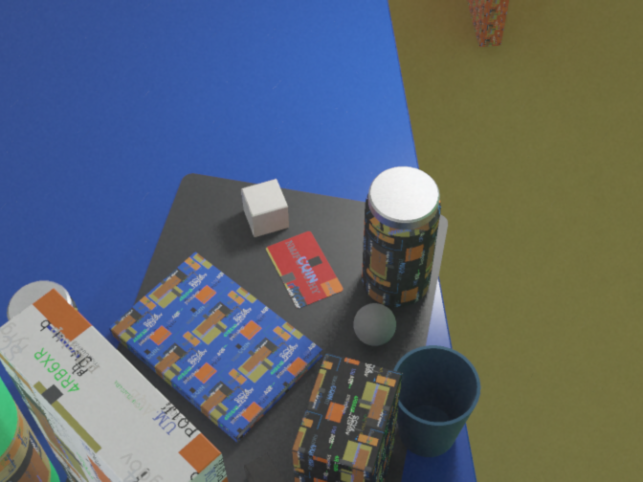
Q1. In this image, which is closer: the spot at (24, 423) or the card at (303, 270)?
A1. The closer one is the spot at (24, 423).

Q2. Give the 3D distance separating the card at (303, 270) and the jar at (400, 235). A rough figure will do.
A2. Close to 169 mm.

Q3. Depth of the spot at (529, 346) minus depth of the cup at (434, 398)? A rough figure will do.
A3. The gap is 1094 mm.

